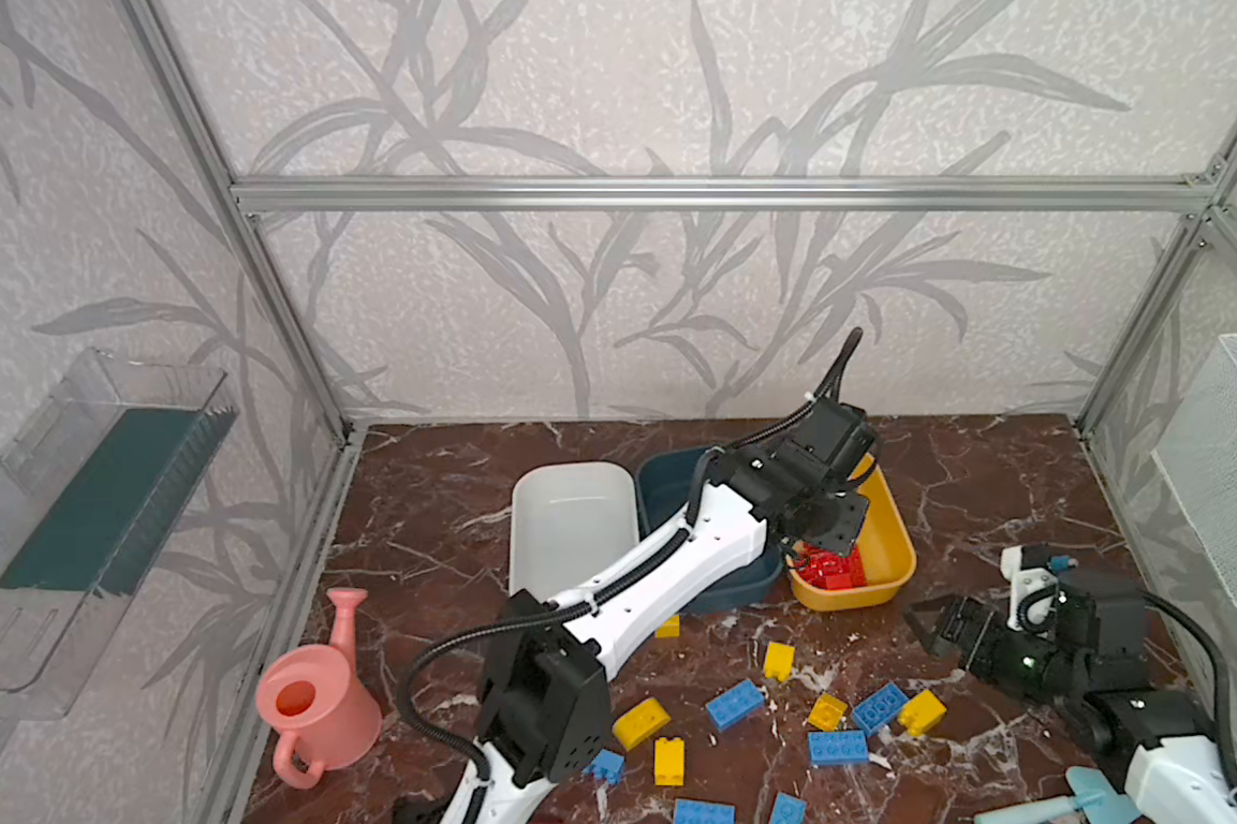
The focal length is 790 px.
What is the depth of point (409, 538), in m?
1.101
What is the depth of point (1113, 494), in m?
1.199
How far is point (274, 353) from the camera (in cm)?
109.9
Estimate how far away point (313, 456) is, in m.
1.216
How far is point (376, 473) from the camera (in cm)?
117.5
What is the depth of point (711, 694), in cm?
94.3
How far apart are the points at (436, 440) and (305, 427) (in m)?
0.193
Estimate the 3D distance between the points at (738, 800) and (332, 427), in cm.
83.5
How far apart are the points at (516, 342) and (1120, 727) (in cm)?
90.1
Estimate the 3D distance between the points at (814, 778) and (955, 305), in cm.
67.5
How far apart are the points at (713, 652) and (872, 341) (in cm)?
52.2
